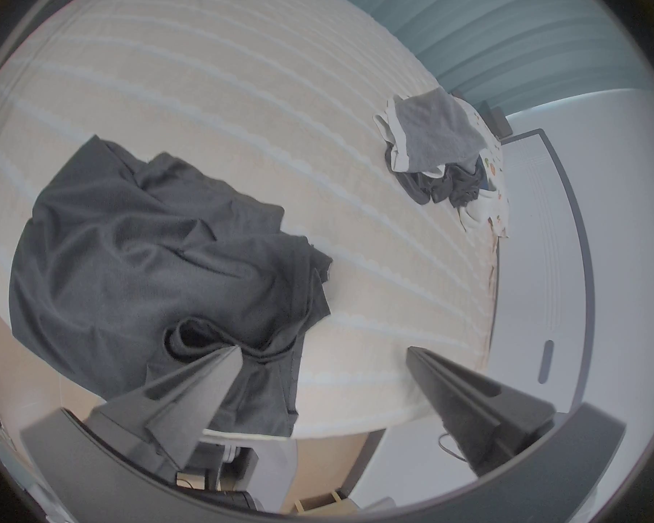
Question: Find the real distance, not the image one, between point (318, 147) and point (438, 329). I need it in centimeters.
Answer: About 41.5 cm apart.

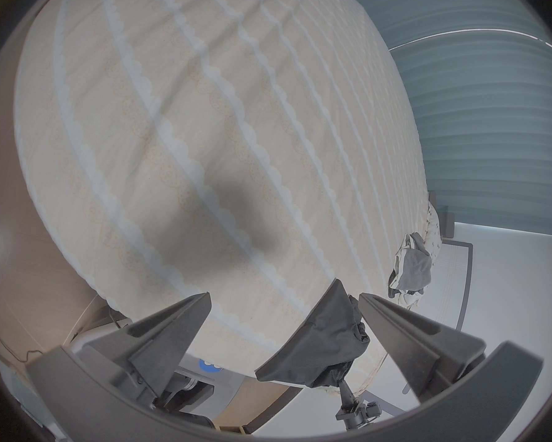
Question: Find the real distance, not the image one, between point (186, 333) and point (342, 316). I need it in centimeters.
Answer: About 32.4 cm apart.

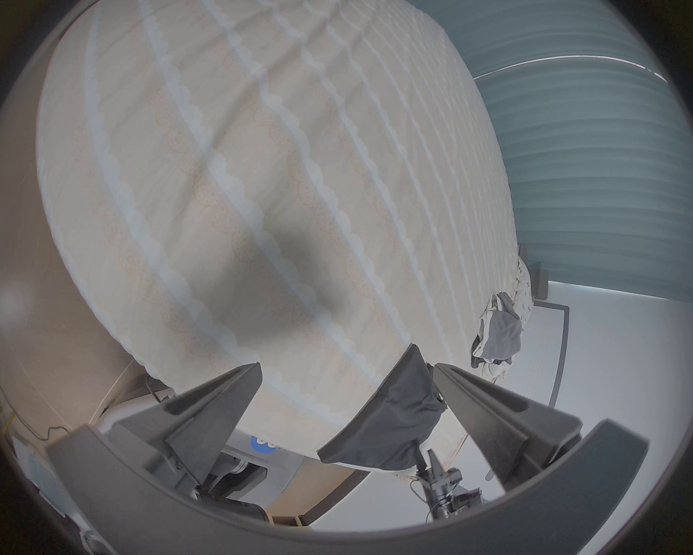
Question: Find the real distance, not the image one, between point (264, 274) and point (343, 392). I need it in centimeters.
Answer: About 17.2 cm apart.

